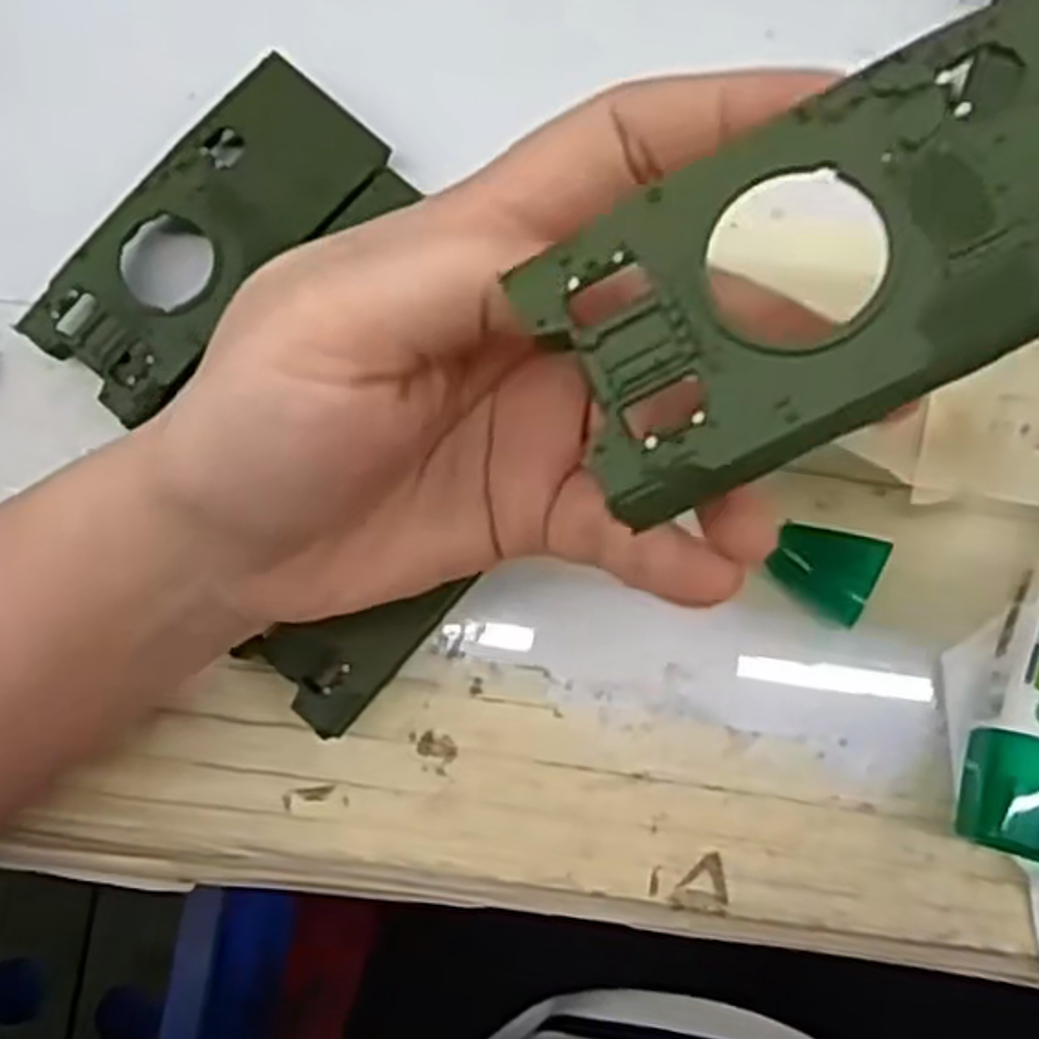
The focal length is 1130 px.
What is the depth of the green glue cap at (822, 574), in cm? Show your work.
Opposite edges: (776, 544), (875, 589)
Actual size ~ 2.9 cm
Size in pixels = sqrt((875 - 776)**2 + (589 - 544)**2) = 109 px
Distance from the camera = focal length * actual size / size in pixels = 1130 * 2.9 / 109 = 30.1 cm
